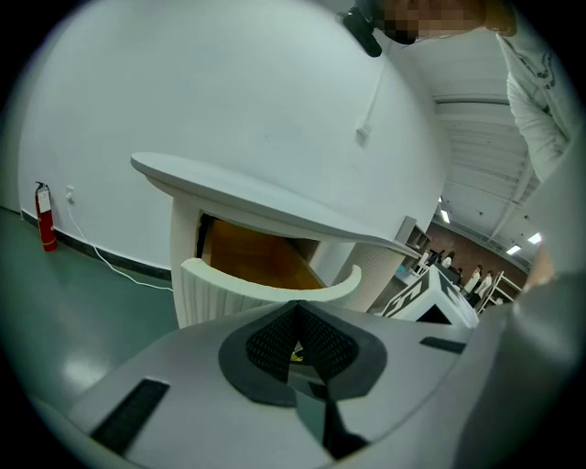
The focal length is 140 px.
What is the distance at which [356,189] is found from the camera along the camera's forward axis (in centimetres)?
89.0

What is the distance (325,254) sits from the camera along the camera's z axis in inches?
40.01

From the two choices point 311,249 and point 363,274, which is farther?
point 363,274

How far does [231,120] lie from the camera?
501mm

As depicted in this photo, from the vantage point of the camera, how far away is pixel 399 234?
4.196ft

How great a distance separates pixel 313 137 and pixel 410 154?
40.53 inches

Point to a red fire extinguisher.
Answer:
(44, 229)

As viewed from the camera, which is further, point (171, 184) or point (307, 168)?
point (307, 168)

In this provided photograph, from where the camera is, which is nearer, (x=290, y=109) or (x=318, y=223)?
(x=318, y=223)

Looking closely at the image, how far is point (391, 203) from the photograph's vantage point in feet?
3.567

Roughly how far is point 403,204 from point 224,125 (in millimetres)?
1574

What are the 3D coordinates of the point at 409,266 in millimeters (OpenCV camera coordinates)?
(1560, 431, 1524)

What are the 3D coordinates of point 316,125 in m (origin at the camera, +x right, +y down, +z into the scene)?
(0.120, -0.596, 0.633)

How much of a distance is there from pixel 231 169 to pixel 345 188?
69.6 cm

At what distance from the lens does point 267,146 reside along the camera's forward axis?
60.9cm

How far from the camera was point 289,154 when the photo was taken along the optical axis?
0.661 meters

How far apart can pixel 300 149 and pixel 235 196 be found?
720 millimetres

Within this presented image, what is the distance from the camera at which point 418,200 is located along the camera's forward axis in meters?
1.251
